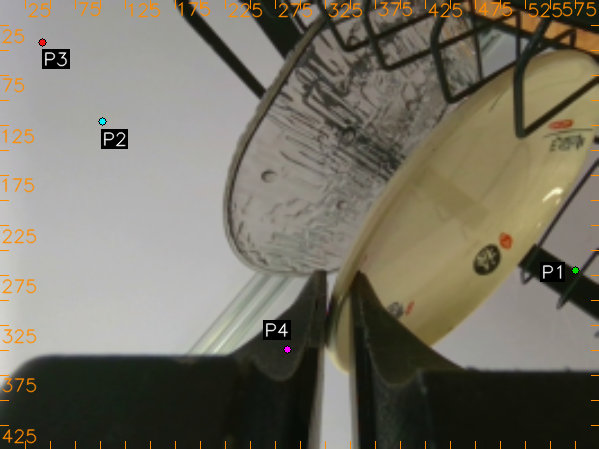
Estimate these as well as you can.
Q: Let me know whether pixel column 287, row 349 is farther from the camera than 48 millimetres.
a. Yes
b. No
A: a
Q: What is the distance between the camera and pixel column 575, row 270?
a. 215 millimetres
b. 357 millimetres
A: a
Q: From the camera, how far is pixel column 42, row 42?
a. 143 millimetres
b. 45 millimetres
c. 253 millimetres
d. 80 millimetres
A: c
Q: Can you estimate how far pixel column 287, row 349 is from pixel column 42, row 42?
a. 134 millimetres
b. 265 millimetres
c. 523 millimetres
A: b
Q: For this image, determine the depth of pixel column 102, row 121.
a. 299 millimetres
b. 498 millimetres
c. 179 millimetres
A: a
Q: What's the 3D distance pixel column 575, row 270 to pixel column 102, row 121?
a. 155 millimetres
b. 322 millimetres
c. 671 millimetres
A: b
